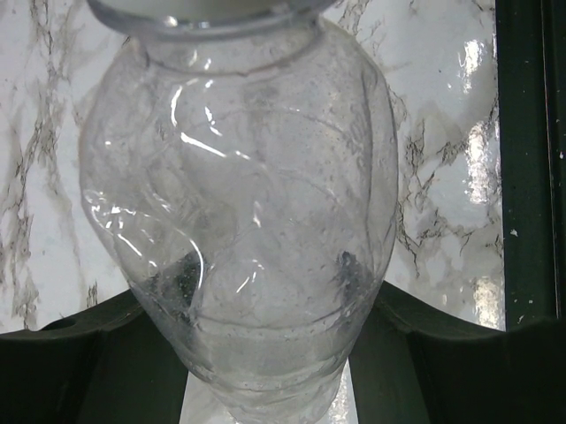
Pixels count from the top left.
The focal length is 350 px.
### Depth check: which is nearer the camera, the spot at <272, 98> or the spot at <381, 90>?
The spot at <381, 90>.

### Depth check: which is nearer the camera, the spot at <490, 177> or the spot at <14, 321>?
The spot at <490, 177>.

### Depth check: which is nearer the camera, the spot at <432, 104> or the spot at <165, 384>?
The spot at <165, 384>.

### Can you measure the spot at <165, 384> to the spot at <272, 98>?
Approx. 0.30 m.

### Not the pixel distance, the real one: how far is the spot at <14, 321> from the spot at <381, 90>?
Approx. 0.46 m.

